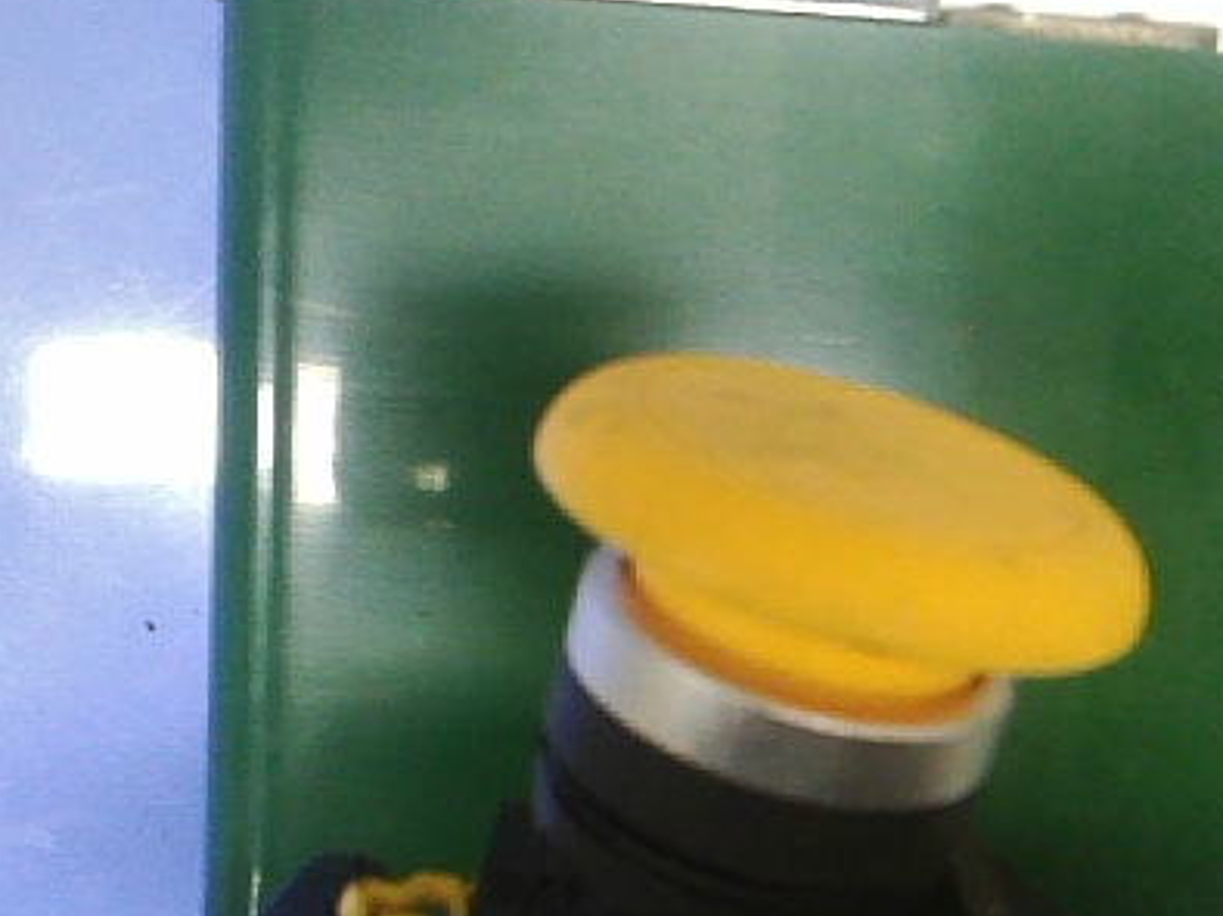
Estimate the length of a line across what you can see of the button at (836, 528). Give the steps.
Physical size: about 4.8 cm
Edges: (542, 422), (1141, 638)
Size in the image = sqrt((1141 - 542)^2 + (638 - 422)^2) = 637 px
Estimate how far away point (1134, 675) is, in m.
0.18
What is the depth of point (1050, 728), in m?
0.18
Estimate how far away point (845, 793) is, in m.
0.10
